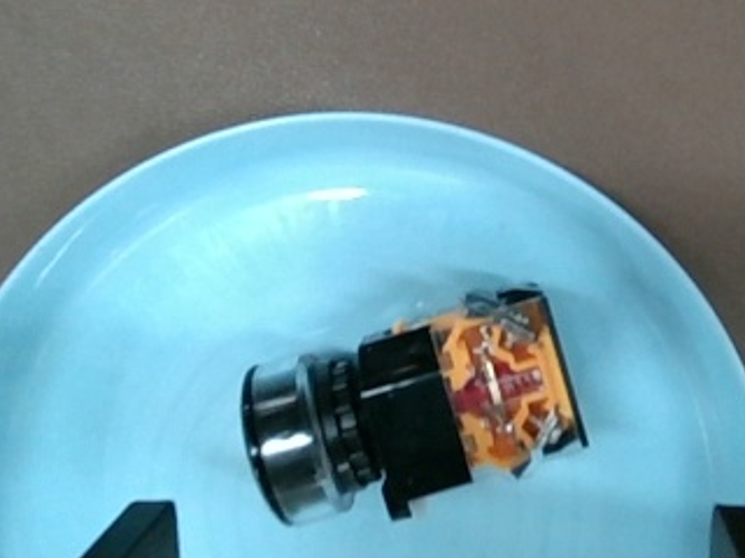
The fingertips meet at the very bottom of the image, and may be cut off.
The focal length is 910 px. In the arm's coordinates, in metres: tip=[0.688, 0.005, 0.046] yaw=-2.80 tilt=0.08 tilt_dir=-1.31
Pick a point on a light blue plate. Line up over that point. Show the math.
Light blue plate: pixel (98, 345)
Where the gripper would land: (454, 487)
Offset right in the image ≈ -0.079 m
Offset up in the image ≈ 0.034 m
Image right, in the arm's axes = (cos(yaw), sin(yaw)) = (cos(-2.80), sin(-2.80)) = (-0.942, -0.335)
Image up, in the arm's axes = (-sin(yaw), cos(yaw)) = (0.335, -0.942)
Move = offset right × image right + offset up × image up = -0.079 × (-0.942, -0.335) + 0.034 × (0.335, -0.942) = (0.086, -0.006) m
Goal = tip + move = (0.688, 0.005) + (0.086, -0.006) = (0.774, -0.001) m
Distance to move = √(0.086² + (-0.006)²) = 0.086 m
Lined up to begin with (within 0.02 m)? 0.086 ≥ 0.02, so no
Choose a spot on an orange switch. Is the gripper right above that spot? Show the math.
Orange switch: pixel (448, 403)
Where the gripper would land: (454, 487)
Offset right in the image ≈ 0.001 m
Offset up in the image ≈ 0.025 m
Image right, in the arm's axes = (cos(yaw), sin(yaw)) = (cos(-2.80), sin(-2.80)) = (-0.942, -0.335)
Image up, in the arm's axes = (-sin(yaw), cos(yaw)) = (0.335, -0.942)
Move = offset right × image right + offset up × image up = 0.001 × (-0.942, -0.335) + 0.025 × (0.335, -0.942) = (0.007, -0.024) m
Goal = tip + move = (0.688, 0.005) + (0.007, -0.024) = (0.695, -0.019) m
Distance to move = √(0.007² + (-0.024)²) = 0.025 m
Lined up (within 0.02 m)? 0.025 ≥ 0.02, so no
